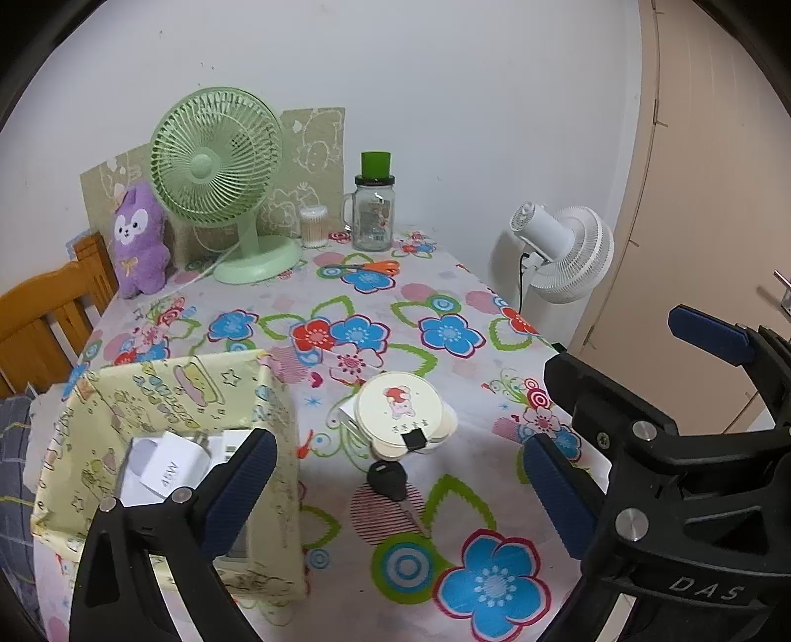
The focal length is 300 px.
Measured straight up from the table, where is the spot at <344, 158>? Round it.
Its height is 16 centimeters.
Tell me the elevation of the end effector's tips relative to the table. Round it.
The drop is 12 centimeters.
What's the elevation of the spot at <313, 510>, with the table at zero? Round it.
Its height is 0 centimeters.
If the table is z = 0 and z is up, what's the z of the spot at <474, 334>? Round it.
Its height is 0 centimeters.
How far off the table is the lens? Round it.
It's 23 centimeters up.
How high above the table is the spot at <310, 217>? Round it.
Its height is 6 centimeters.
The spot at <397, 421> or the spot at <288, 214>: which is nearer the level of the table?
It's the spot at <397, 421>.
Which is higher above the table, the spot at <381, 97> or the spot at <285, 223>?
The spot at <381, 97> is higher.
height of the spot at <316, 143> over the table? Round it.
It's 20 centimeters up.
